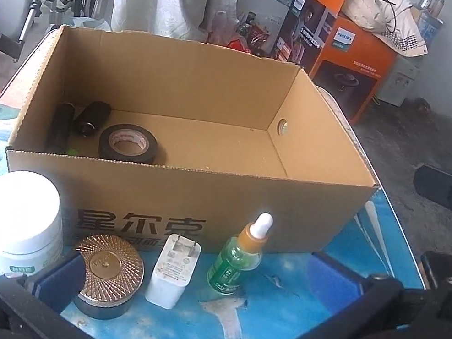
Query: Toward which side of the frame must the gold-lidded round tin at (109, 275) be moved to get to the green dropper bottle? Say left or right. Return JSON.
Result: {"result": "right"}
Query: Is the open cardboard box at (215, 211) at a larger or smaller distance from the camera than the white jar? Say farther or closer. Return JSON.
Result: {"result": "farther"}
Query: Moving the gold-lidded round tin at (109, 275) so it sits at the black tape roll: farther from the camera, or closer to the camera? Return JSON.
Result: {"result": "farther"}
Query: To bring the green dropper bottle to the white jar, should the robot move it toward the left or the right side of the image? Return JSON.
Result: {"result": "left"}
Query: To reach the open cardboard box at (215, 211), does the black tape roll need to go left or right, judging by the image? Return JSON.
Result: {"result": "right"}
Query: Looking at the picture, is the white jar down or up from the gold-lidded round tin at (109, 275)? Just say which. Return JSON.
Result: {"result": "up"}
Query: Does the width of the white charger plug exceed 4 cm? Return JSON.
Result: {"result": false}
Query: With respect to the white charger plug at (173, 270), what is the relative position of the black tape roll at (128, 143) along the camera's left/right, up/down and forward/back axes? (Unit: centimetres) Positive means right and up and forward. Return JSON.
Result: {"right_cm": -6.4, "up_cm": 11.3, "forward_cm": 15.2}
